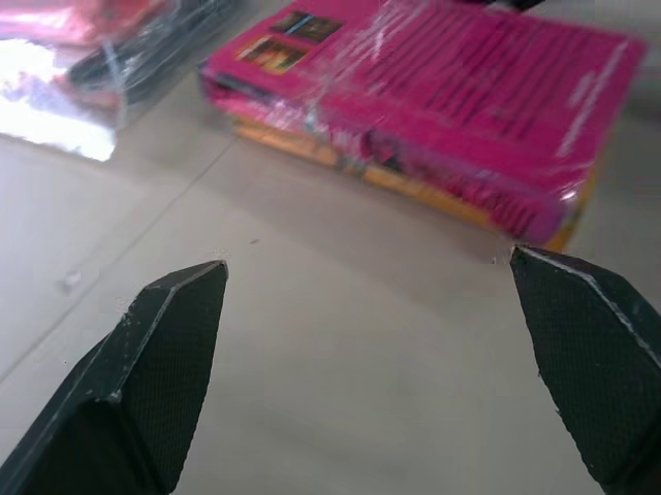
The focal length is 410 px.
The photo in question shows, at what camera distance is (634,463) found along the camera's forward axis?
6.1 cm

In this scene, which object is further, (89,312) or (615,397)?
(89,312)

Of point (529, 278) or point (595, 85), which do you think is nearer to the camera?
point (529, 278)

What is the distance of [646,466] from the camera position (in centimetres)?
6.0

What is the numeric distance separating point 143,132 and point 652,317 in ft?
0.933

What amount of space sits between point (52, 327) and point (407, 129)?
192 millimetres

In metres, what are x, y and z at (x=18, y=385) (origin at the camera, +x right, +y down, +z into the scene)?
(-0.136, 0.060, 0.175)

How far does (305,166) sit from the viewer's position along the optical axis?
9.30 inches

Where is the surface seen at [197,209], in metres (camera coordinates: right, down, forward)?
(-0.073, -0.022, 0.224)

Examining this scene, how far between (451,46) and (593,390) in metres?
0.216

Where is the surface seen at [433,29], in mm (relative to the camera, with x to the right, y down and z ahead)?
(61, -132, 242)

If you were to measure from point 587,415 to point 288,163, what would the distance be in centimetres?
19.9

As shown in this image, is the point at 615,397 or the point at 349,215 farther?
the point at 349,215

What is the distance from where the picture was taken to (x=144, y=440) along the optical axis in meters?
0.060

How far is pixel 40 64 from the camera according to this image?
10.45 inches

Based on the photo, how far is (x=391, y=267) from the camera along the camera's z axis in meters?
0.189

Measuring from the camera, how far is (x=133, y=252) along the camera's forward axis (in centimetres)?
21.1

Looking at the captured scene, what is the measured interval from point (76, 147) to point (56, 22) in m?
0.115

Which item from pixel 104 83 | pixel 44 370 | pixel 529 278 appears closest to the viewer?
pixel 529 278

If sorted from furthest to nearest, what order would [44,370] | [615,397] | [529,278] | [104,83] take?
[104,83], [44,370], [529,278], [615,397]

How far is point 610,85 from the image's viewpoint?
0.202 meters

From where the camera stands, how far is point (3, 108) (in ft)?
0.808

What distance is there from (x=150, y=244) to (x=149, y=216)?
0.021 metres
